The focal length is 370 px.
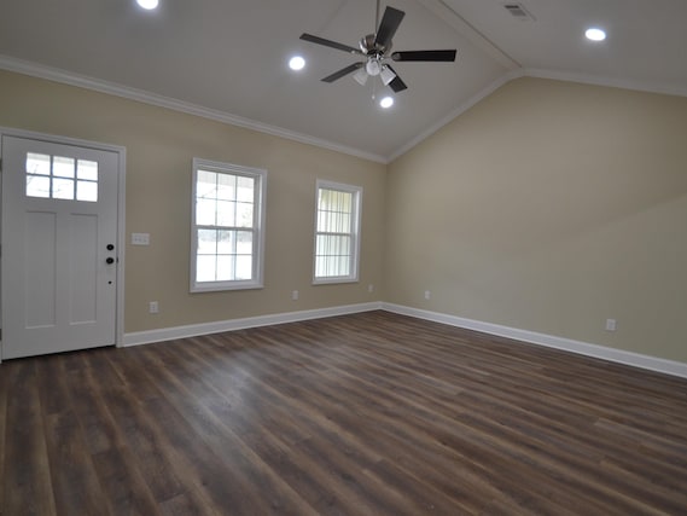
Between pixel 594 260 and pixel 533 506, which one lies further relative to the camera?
pixel 594 260

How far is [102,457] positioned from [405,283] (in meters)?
4.99

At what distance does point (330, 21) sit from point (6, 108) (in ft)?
10.3

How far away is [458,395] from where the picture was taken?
3057 millimetres

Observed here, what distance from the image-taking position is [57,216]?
375 centimetres

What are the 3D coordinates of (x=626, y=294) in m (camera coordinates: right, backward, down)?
(3.18, -4.01, 0.41)

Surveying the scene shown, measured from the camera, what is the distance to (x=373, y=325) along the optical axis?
217 inches

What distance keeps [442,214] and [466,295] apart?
4.39ft

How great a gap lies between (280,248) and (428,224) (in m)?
2.44

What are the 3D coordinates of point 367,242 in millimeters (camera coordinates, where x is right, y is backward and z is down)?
(441, -6589, -283)

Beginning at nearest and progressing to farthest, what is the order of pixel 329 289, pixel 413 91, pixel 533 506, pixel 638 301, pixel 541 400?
pixel 533 506 < pixel 541 400 < pixel 638 301 < pixel 413 91 < pixel 329 289

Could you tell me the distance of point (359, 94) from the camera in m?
4.83

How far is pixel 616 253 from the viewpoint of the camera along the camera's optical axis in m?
4.07

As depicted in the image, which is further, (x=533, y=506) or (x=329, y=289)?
(x=329, y=289)

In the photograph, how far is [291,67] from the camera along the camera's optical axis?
414cm

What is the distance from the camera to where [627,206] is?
4000 millimetres

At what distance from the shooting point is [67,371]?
3.42m

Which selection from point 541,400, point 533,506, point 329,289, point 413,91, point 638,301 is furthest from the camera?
point 329,289

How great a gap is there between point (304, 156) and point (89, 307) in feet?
11.0

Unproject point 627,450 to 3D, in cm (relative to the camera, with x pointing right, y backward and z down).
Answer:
(182, -229, 123)

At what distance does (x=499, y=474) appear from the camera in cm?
202

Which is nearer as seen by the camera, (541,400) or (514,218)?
(541,400)

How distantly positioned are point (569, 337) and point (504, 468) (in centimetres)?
302
